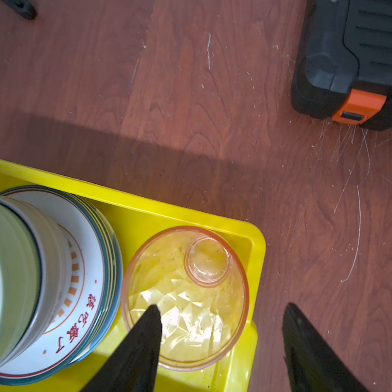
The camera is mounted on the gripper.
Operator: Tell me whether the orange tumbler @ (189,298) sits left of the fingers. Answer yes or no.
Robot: yes
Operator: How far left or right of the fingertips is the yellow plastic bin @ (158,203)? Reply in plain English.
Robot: Laterally, the yellow plastic bin @ (158,203) lies away from the gripper tips by 5 cm to the left.
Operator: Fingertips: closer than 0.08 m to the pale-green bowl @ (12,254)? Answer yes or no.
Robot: no
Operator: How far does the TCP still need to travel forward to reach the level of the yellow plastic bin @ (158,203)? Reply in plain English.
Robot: Counting only the direction the gripper points, the yellow plastic bin @ (158,203) is ahead of the jaw tips by 11 cm.
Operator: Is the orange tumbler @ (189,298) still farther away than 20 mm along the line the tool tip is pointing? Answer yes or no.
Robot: yes
